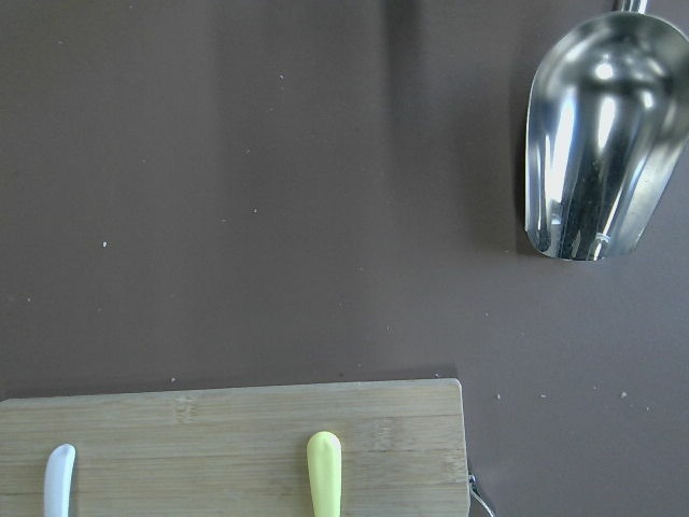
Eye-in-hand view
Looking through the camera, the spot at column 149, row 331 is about 35.8 cm away.
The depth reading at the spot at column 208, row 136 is 35.5 cm.
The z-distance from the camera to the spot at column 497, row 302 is 33.6 cm.
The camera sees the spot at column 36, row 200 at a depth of 36.7 cm.
